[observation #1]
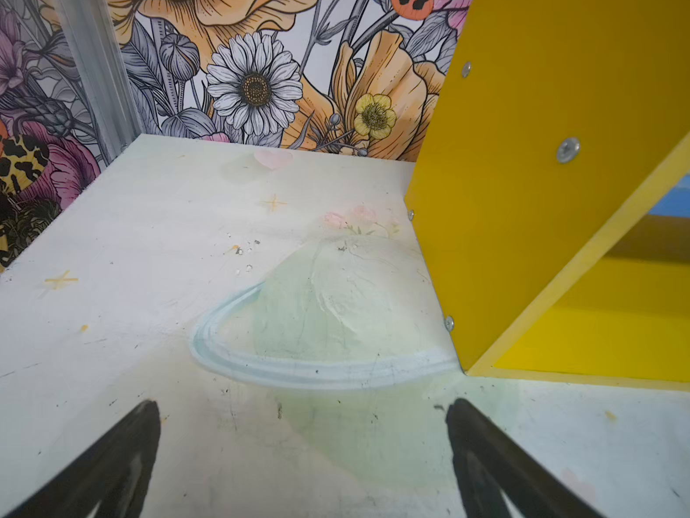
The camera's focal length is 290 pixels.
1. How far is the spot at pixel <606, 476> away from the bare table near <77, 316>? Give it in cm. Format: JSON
{"value_cm": 34.7}
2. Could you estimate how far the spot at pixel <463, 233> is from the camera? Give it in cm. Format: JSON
{"value_cm": 22.9}
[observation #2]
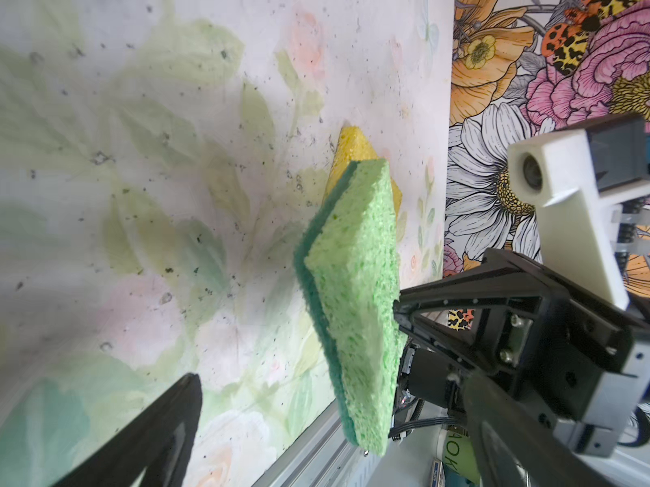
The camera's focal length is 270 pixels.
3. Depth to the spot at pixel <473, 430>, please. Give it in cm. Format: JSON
{"value_cm": 9.2}
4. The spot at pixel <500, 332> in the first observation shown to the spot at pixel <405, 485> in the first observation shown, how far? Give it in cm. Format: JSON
{"value_cm": 9.6}
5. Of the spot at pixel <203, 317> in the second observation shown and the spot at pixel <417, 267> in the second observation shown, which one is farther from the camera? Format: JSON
{"value": "spot at pixel <417, 267> in the second observation shown"}
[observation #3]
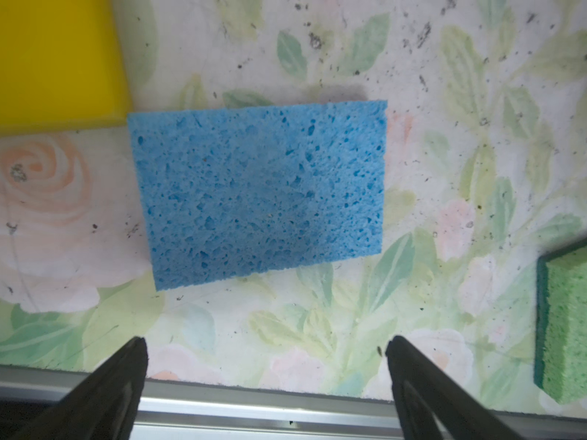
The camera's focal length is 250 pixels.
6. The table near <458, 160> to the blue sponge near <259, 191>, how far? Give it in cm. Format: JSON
{"value_cm": 12.9}
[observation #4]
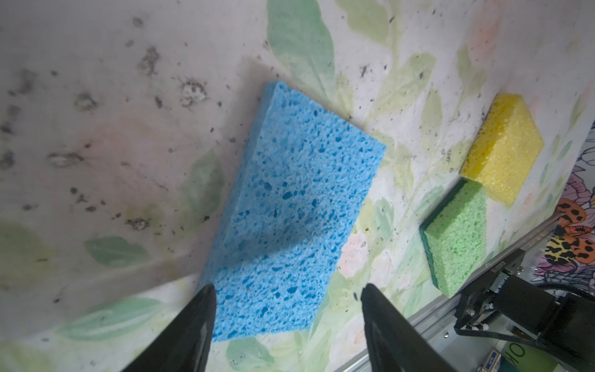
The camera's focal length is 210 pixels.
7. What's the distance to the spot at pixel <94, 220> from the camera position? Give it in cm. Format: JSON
{"value_cm": 8.1}
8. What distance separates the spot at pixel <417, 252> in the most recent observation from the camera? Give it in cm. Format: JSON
{"value_cm": 21.2}
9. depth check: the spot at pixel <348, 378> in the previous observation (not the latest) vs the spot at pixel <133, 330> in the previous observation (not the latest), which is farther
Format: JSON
{"value": "spot at pixel <348, 378> in the previous observation (not the latest)"}
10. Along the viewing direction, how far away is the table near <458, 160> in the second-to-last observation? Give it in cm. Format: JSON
{"value_cm": 16.5}
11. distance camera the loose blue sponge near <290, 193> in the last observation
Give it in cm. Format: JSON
{"value_cm": 9.9}
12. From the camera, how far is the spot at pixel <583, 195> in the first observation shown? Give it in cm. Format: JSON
{"value_cm": 14.0}
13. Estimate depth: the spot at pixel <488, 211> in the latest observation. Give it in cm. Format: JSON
{"value_cm": 26.8}
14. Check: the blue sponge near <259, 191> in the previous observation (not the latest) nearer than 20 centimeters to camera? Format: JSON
{"value": true}
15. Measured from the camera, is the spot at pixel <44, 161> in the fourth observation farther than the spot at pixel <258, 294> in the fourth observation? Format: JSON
{"value": false}
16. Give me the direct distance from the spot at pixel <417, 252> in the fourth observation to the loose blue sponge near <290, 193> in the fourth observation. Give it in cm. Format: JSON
{"value_cm": 18.3}
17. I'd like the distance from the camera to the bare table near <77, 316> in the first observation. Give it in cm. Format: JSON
{"value_cm": 18.7}
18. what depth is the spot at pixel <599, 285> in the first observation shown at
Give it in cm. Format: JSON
{"value_cm": 29.1}
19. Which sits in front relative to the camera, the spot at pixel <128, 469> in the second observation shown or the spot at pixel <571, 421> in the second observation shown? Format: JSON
{"value": "spot at pixel <128, 469> in the second observation shown"}
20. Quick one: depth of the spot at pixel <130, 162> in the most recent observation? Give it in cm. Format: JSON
{"value_cm": 8.1}
